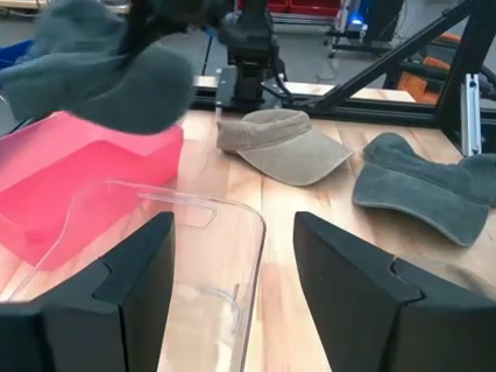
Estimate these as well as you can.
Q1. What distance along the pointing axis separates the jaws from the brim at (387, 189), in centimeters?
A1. 34.4 cm.

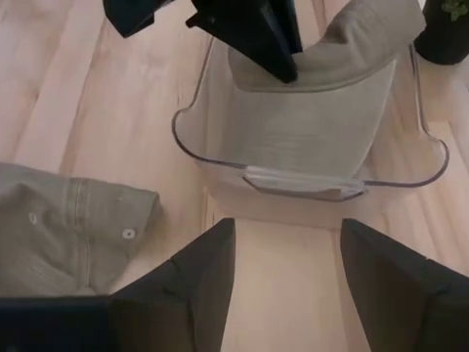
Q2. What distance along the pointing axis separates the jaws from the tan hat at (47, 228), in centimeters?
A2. 11.1 cm.

